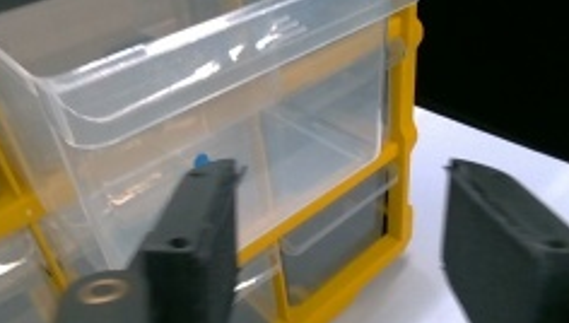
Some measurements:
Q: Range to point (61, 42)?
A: 17.4 centimeters.
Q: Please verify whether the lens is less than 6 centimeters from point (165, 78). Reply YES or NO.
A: NO.
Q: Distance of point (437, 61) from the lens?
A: 140.1 centimeters.
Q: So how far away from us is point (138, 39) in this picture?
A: 19.1 centimeters.
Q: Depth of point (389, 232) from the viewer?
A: 43.9 centimeters.
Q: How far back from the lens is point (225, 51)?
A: 12.4 centimeters.
